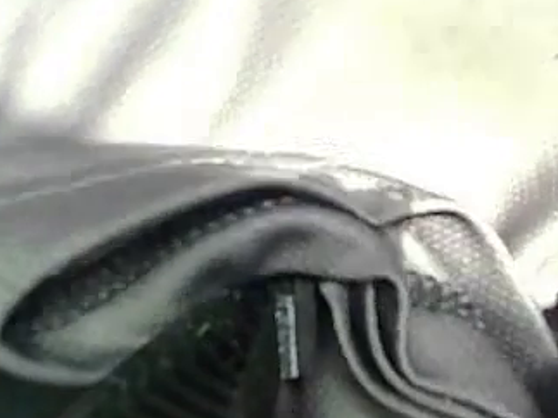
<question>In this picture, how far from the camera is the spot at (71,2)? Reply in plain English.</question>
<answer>13.0 cm from the camera.</answer>
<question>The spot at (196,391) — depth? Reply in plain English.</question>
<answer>I'd estimate 10.2 cm.</answer>
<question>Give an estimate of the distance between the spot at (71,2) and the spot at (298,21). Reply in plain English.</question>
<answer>Around 3.7 cm, point to point.</answer>
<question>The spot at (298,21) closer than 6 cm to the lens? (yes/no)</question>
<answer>no</answer>
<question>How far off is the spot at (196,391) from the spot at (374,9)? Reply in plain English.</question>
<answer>About 6.7 cm, straight-line.</answer>
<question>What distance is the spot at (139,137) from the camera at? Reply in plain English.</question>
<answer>About 13.4 cm from the camera.</answer>
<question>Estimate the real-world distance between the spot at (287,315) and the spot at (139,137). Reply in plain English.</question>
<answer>Close to 3.9 cm.</answer>
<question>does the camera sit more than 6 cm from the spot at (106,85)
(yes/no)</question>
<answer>yes</answer>
